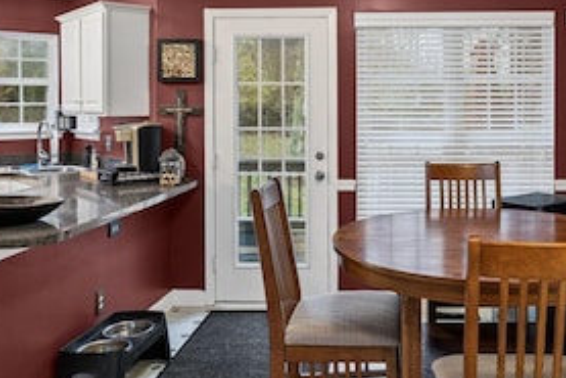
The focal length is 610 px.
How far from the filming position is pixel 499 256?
1507 millimetres

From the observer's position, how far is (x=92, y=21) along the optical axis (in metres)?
4.44

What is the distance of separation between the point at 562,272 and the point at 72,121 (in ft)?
16.0

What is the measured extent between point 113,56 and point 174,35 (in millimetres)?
424

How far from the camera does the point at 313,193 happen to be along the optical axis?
433cm

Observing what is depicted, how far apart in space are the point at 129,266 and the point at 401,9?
2.38 m

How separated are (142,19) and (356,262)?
293 centimetres

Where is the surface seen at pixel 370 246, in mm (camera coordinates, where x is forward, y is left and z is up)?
(2400, -351, -217)

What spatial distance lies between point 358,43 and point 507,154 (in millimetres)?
1285

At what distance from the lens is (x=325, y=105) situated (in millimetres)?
4221

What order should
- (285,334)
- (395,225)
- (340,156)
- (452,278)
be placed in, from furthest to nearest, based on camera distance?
(340,156), (395,225), (285,334), (452,278)

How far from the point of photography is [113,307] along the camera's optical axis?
12.4ft

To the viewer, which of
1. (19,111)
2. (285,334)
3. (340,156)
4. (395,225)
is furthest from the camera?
(19,111)

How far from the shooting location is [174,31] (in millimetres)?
4350

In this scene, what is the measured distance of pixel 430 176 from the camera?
3.35 m

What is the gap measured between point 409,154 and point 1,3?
3693mm

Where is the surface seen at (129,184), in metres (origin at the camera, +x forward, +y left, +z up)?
(4.20, 0.95, 0.05)

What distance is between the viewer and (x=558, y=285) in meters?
1.52

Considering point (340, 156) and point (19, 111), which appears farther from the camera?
point (19, 111)

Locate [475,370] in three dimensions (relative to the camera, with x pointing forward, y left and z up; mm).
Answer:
(1613, -509, -473)

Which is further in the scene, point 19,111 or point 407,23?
point 19,111

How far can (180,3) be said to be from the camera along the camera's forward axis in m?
4.32

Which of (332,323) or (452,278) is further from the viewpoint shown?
(332,323)
